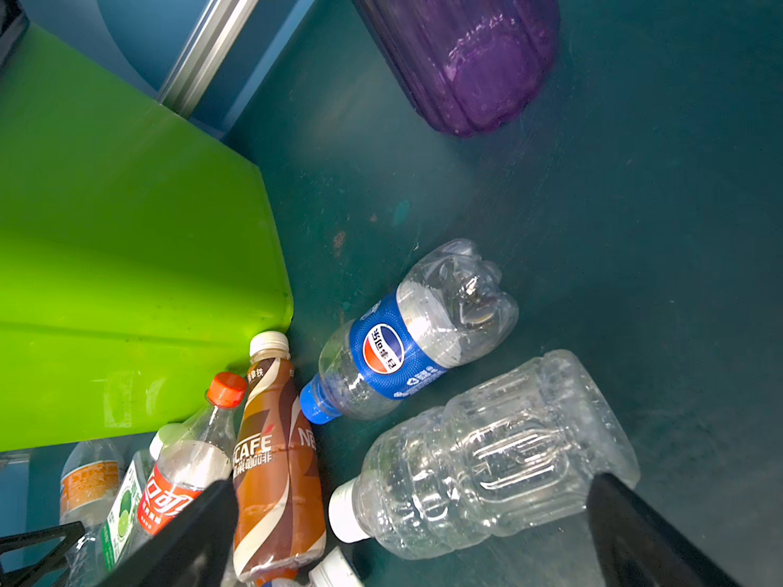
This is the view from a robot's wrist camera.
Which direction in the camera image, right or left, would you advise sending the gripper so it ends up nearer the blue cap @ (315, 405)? left
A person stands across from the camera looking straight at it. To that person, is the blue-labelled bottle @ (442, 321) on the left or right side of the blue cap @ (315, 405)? left
